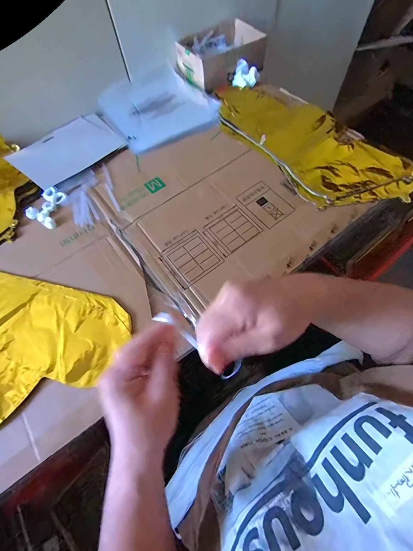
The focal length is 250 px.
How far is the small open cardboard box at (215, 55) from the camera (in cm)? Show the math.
Opposite edges: (180, 71), (267, 36)
True span ≈ 23.7 cm
Span in the image = √((267 - 180)² + (71 - 36)²) = 94 px
Distance = focal length · true span / span in the image = 250 · 23.7 / 94 = 63.0 cm
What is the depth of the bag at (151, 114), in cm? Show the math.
Opposite edges: (118, 132), (212, 96)
True span ≈ 23.7 cm
Span in the image = √((212 - 118)² + (132 - 96)²) = 101 px
Distance = focal length · true span / span in the image = 250 · 23.7 / 101 = 58.7 cm
